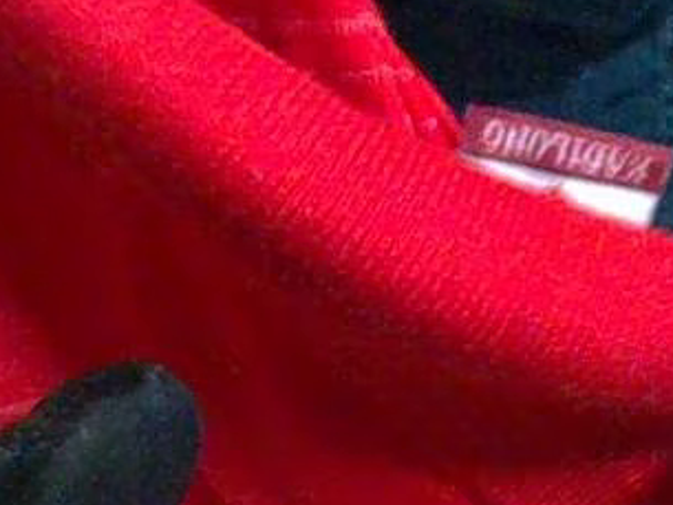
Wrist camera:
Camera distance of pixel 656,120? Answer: 52.5 centimetres, roughly.
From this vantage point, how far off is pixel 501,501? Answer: About 10.9 centimetres.
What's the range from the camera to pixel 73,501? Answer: Its depth is about 7.2 centimetres.
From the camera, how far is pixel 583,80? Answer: Approximately 52.6 centimetres.
